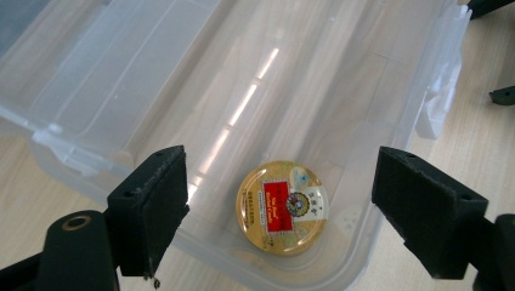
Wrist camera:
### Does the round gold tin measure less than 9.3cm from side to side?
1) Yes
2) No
1

